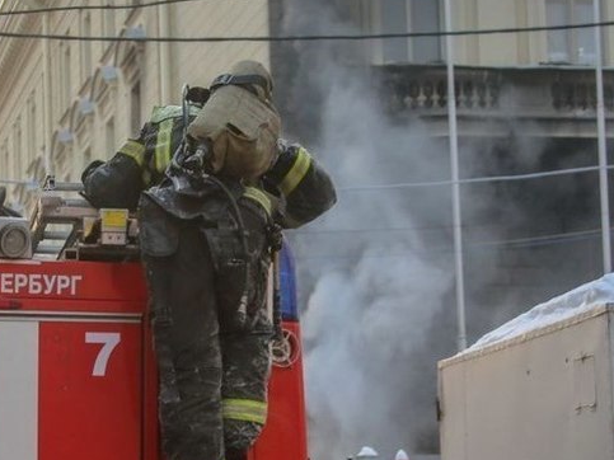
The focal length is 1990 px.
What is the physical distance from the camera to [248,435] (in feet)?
19.9

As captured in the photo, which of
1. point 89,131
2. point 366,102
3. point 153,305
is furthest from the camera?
point 89,131

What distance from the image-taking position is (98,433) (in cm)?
614

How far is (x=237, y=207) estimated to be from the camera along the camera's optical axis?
6.09 metres

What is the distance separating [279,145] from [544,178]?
24.9 m

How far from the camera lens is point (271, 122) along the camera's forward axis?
6226mm

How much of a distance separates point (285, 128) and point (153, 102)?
7.10 meters

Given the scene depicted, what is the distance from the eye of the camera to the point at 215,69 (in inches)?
1264

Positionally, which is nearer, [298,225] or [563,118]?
[298,225]

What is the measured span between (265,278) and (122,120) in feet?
106

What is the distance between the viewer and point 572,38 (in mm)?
31179

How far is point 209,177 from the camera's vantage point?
240 inches

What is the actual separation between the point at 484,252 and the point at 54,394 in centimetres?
2505

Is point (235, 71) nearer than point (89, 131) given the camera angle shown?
Yes

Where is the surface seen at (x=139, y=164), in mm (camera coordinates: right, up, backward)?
(-557, 217, -6577)

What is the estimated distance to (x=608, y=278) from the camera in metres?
7.57

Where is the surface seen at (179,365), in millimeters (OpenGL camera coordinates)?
(-383, -408, -5986)

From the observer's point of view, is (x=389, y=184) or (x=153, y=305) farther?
(x=389, y=184)

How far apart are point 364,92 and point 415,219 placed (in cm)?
215

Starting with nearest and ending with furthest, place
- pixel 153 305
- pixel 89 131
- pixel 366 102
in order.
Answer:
pixel 153 305 < pixel 366 102 < pixel 89 131

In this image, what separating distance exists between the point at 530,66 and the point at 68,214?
24.2 meters

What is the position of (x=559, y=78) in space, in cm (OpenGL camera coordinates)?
(384, 231, -3027)

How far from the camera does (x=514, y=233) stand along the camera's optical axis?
102ft
